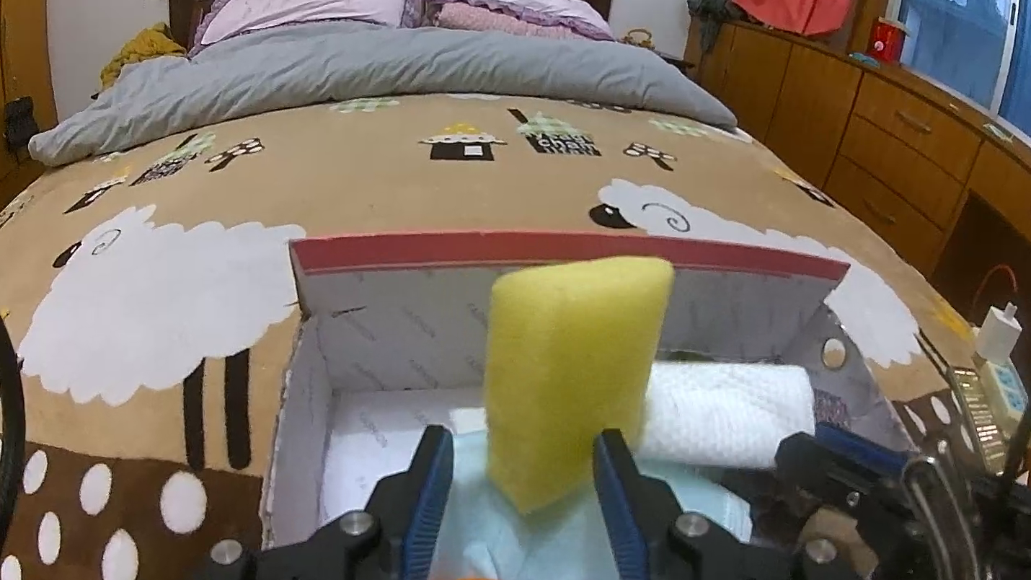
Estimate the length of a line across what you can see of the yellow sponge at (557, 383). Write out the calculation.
Physical size ≈ 4.8 cm
Endpoints: (485, 378), (645, 390)
Apparent size = √((645 − 485)² + (390 − 378)²) = 160 px
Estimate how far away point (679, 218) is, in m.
0.41
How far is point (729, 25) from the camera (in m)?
1.51
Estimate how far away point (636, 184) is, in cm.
46.9
